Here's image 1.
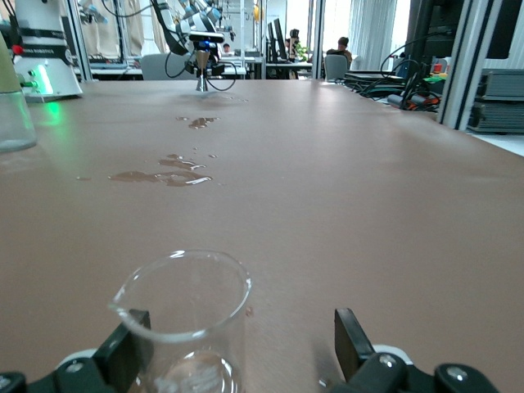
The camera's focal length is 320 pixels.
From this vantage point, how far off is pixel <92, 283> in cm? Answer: 21.5
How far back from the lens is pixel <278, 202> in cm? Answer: 32.9
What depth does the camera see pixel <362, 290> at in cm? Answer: 21.0
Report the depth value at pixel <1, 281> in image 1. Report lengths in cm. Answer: 21.6
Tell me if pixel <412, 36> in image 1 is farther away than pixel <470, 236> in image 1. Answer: yes
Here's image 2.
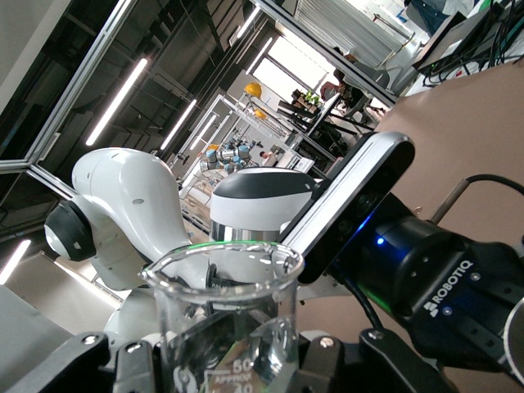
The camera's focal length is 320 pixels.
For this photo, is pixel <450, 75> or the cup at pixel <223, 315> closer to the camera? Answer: cup at pixel <223, 315>
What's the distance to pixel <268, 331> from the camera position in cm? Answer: 10.2
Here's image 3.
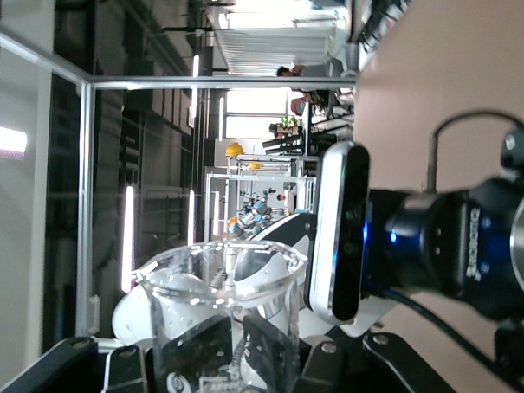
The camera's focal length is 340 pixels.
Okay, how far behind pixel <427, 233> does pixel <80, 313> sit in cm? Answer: 122.5
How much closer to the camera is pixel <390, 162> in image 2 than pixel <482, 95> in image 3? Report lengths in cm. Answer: 31.0
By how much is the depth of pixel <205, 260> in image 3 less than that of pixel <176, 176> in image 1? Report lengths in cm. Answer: 25.4
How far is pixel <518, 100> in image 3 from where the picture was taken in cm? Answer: 44.4
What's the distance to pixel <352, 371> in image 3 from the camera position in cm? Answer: 10.0
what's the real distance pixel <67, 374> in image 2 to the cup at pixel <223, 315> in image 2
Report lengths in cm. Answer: 4.5
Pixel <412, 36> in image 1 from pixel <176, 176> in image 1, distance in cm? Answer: 115.2
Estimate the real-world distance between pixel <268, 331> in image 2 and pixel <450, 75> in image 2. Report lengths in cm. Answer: 118.5
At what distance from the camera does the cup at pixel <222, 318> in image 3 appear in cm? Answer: 9.8
